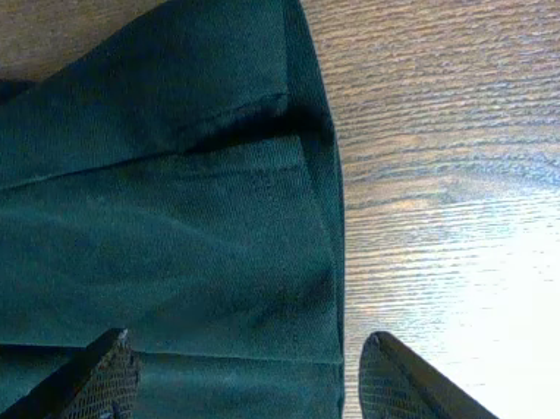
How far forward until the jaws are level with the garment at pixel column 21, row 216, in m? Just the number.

0.110

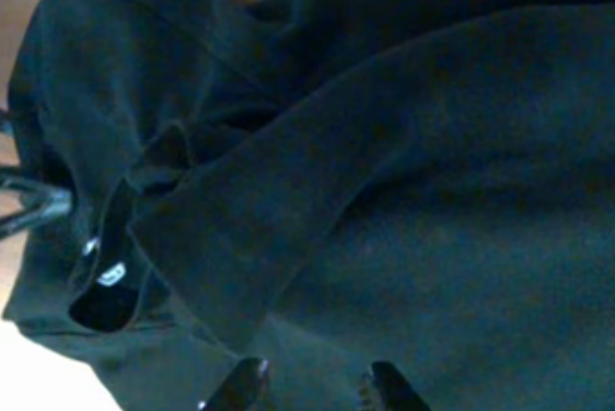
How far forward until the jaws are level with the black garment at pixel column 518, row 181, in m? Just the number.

0.100

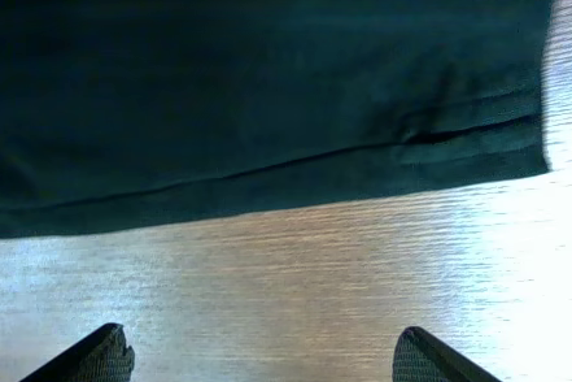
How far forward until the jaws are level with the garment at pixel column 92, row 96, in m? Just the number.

0.103

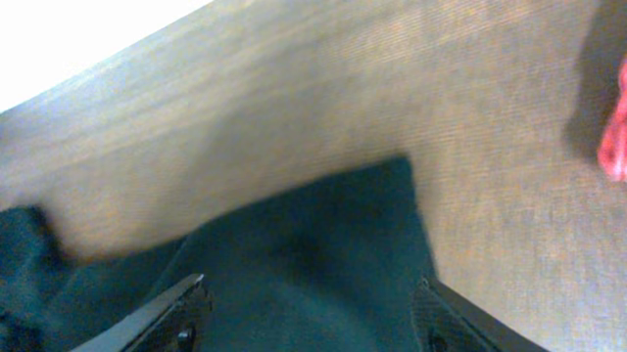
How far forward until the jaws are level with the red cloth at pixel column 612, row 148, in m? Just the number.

0.064

